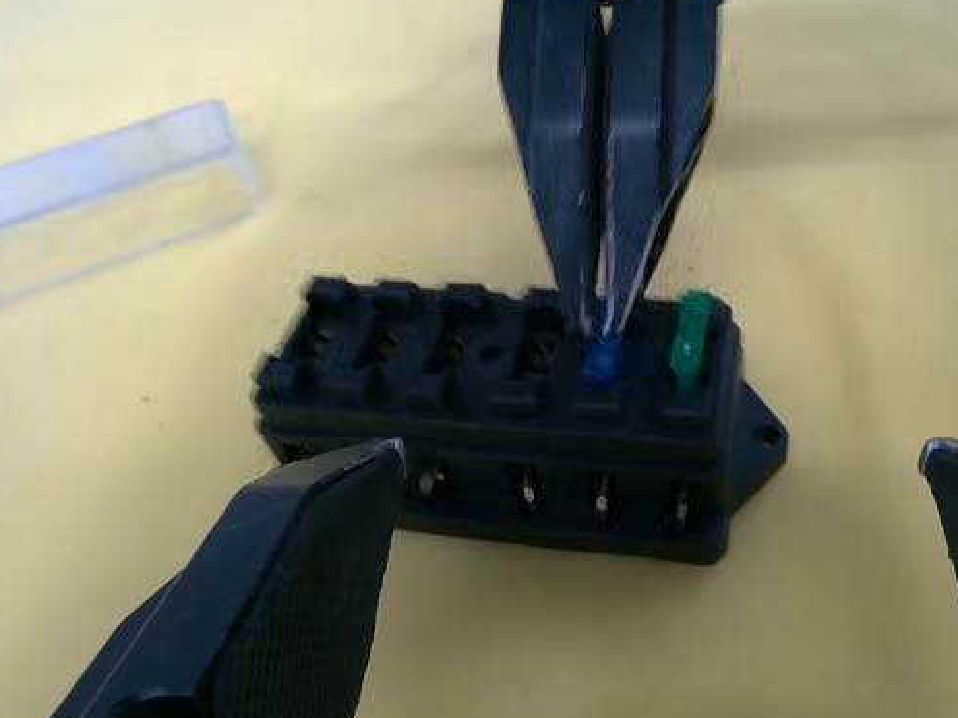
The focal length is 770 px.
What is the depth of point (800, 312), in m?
0.173
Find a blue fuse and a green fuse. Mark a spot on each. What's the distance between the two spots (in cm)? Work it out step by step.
Blue fuse: at (600, 362), depth ≈ 13.2 cm
Green fuse: at (691, 335), depth ≈ 12.9 cm
Offset across the image ≈ 1.6 cm
Depth offset = 13.2 − 12.9 = 0.3 cm
Distance = √(offset across the image² + depth offset²) = √(1.6² + 0.3²) = 1.6 cm
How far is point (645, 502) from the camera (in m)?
0.140
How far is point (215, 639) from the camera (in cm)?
5.8
